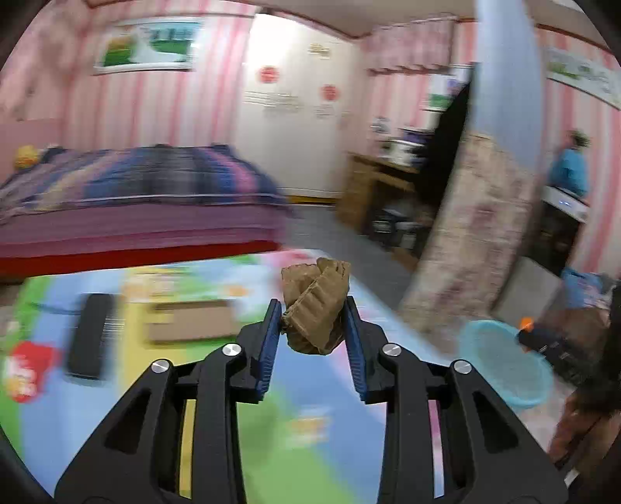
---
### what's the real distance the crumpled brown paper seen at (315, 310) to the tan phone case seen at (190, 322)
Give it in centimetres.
27.8 cm.

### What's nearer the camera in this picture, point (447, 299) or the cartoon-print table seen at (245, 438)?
The cartoon-print table seen at (245, 438).

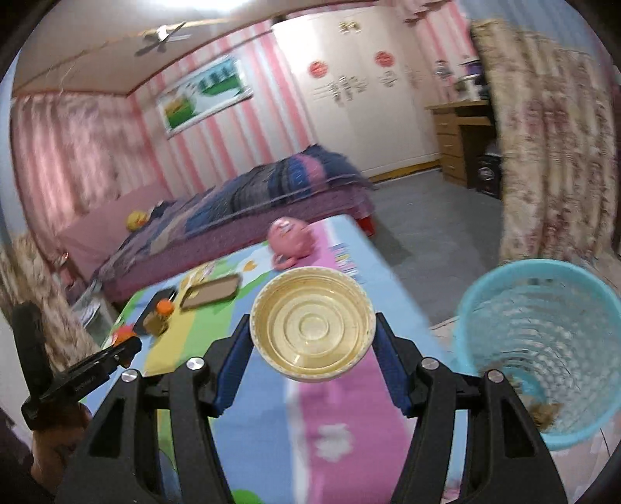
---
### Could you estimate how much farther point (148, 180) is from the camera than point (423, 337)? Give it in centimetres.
247.1 cm.

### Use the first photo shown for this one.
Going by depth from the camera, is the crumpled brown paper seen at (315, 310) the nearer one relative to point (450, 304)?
Yes.

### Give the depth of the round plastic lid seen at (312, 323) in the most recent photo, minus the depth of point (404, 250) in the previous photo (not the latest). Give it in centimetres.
-171.9 cm.

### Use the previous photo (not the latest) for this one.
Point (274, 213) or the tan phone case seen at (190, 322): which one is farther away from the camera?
Point (274, 213).

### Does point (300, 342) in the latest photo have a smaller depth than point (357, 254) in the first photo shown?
Yes.

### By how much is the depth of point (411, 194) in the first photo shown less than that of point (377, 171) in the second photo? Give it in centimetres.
58.1 cm.

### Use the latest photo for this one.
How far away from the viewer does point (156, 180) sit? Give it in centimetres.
280.8 cm.

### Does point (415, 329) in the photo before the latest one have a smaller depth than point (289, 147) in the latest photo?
Yes.

